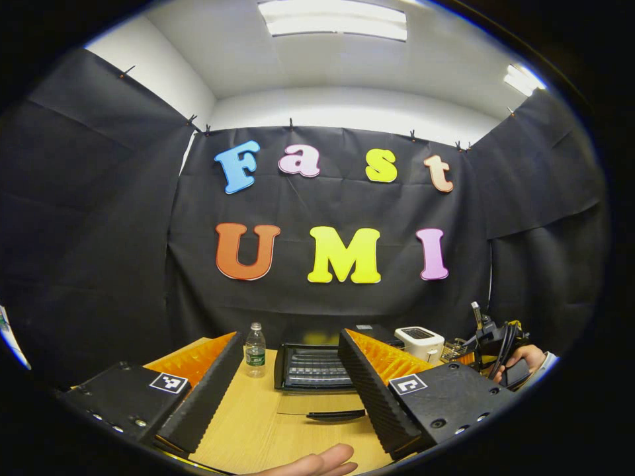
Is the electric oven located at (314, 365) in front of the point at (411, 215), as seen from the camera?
Yes

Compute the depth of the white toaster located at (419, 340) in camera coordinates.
The camera sees the white toaster located at (419, 340) at a depth of 0.517 meters.

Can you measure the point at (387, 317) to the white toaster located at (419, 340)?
The direct distance between the point at (387, 317) and the white toaster located at (419, 340) works out to 0.337 meters.

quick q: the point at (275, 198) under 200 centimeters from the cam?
Yes

